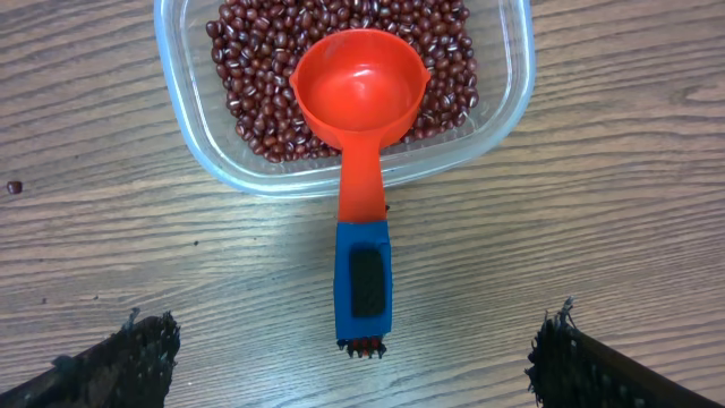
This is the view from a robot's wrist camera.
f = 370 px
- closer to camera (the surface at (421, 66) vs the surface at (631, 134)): the surface at (421, 66)
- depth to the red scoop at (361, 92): 20.3 cm
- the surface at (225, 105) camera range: 19.2 cm
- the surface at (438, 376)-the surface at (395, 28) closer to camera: the surface at (395, 28)
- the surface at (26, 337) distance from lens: 24.4 cm
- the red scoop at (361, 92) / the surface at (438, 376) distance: 20.2 cm
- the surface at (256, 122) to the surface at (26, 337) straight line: 21.8 cm
